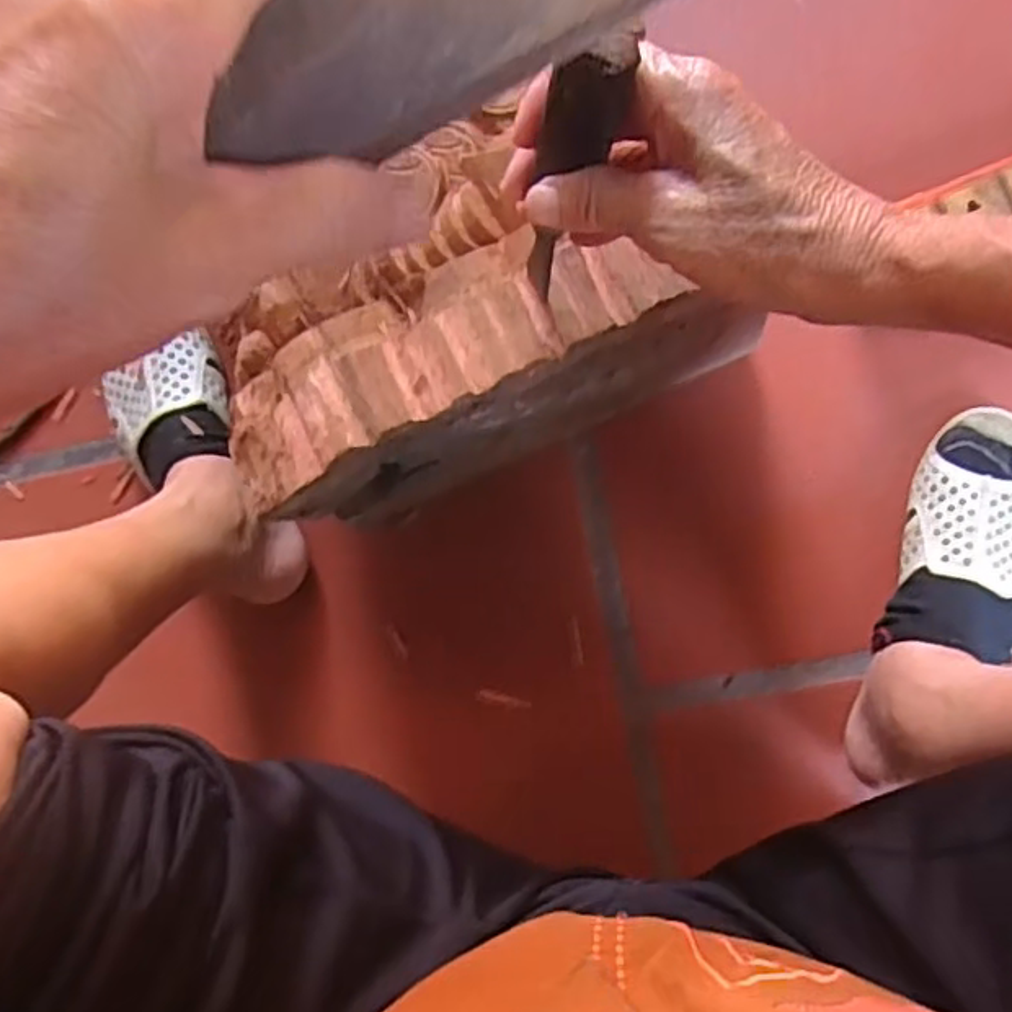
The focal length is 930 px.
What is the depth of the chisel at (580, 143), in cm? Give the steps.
Opposite edges: (604, 39), (544, 305)
Physical span ≈ 10.1 cm
Span in pixels = sqrt((604 - 544)^2 + (305 - 39)^2) = 273 px
Distance = focal length * physical span / span in pixels = 930 * 10.1 / 273 = 34.4 cm
